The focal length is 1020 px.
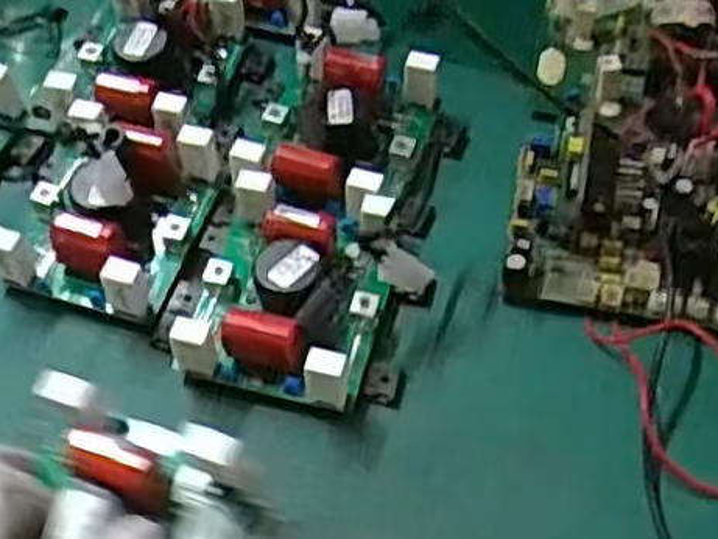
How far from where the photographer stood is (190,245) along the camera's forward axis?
424 mm

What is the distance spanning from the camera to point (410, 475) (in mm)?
369

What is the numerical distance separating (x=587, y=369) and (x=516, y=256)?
0.05m

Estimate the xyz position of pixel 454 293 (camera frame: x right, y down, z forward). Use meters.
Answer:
(0.039, 0.010, 0.419)

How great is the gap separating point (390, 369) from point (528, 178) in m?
0.11

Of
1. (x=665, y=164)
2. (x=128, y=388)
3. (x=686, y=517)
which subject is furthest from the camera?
(x=665, y=164)

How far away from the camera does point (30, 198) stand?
1.407 feet

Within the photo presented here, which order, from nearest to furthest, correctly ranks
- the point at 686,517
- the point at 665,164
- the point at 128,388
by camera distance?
the point at 686,517
the point at 128,388
the point at 665,164

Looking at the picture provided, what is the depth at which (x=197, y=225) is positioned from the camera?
0.43 m

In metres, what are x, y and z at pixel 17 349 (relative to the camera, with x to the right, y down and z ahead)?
(-0.137, 0.032, 0.404)

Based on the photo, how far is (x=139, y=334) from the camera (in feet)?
1.34

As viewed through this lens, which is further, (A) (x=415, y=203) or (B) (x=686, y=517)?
(A) (x=415, y=203)

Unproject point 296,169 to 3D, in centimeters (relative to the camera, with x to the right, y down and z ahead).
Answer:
(-2.6, -4.1, 41.8)

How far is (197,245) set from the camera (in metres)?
0.43

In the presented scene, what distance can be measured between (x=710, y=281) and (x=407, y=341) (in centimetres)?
12.2

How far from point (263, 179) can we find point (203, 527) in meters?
0.17

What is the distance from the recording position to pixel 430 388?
0.39 m

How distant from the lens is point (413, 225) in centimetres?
43.8

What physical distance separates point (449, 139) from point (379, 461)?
0.520ft

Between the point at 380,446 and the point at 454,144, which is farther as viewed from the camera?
the point at 454,144

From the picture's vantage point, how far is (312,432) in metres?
0.38

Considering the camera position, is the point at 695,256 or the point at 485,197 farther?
the point at 485,197

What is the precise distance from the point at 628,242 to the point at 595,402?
0.07m
